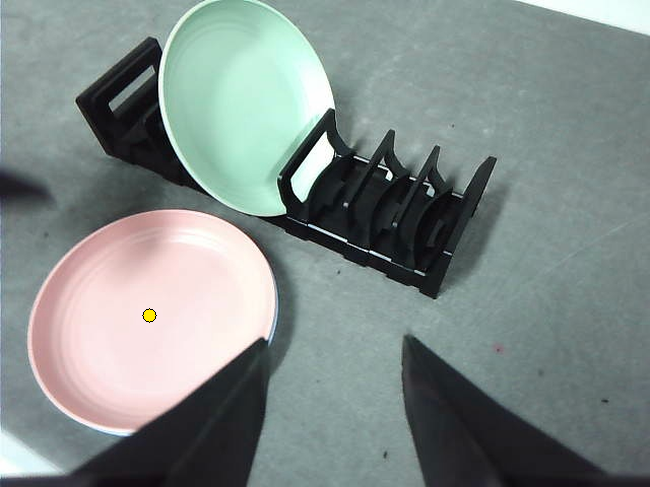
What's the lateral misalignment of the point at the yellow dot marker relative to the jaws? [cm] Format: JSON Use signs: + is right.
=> {"right_cm": -16.7}
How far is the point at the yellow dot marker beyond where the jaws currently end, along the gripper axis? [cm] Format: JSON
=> {"value_cm": 26.0}
